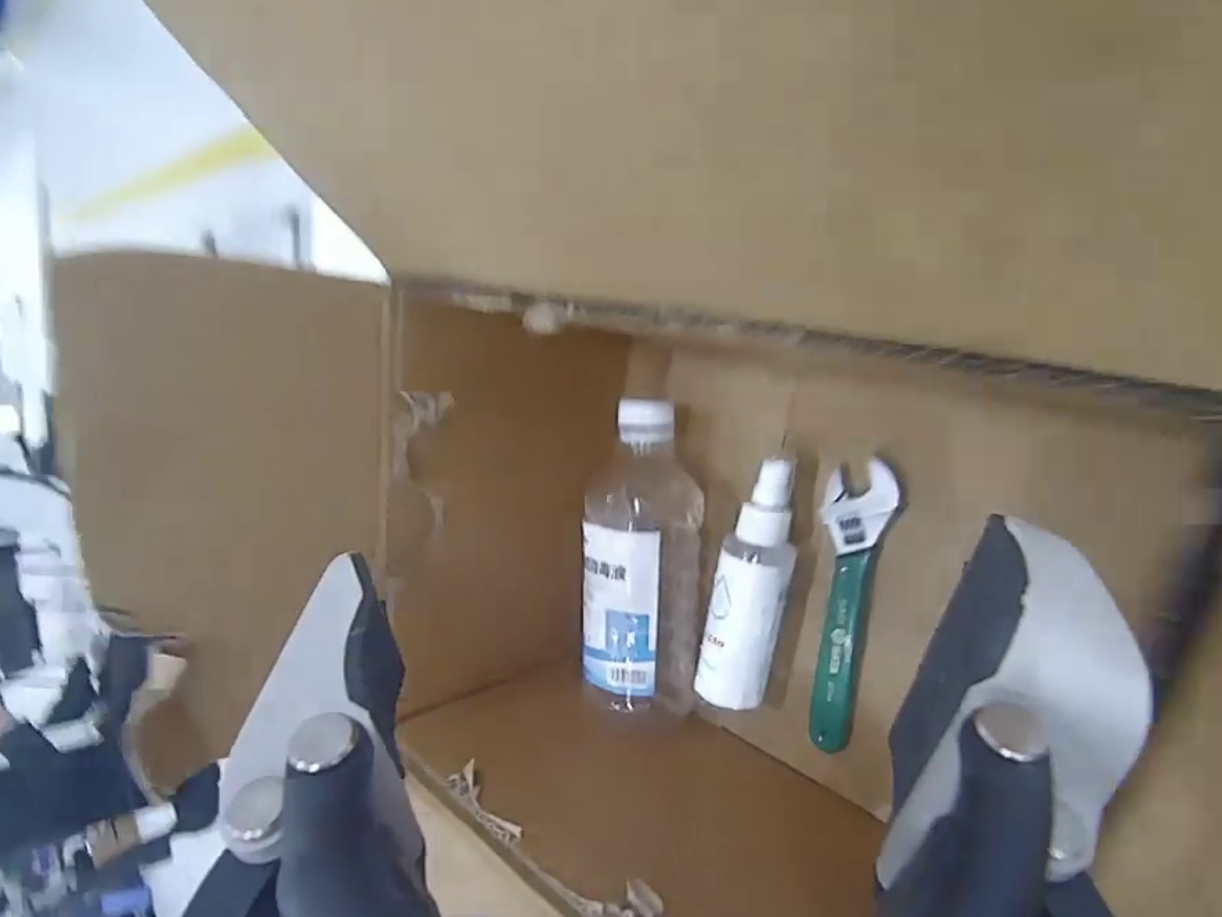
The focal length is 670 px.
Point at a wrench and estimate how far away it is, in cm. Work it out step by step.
Position in the image: (857, 520)
Edges: (810, 736), (870, 461)
Size in the image = √((870 − 810)² + (736 − 461)²) = 281 px
Physical size ≈ 14.5 cm
Distance from the camera = focal length × physical size ÷ size in the image = 670 × 14.5 ÷ 281 = 34.6 cm
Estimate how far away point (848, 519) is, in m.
0.32
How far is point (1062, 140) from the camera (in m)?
0.09
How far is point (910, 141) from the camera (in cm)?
10.3
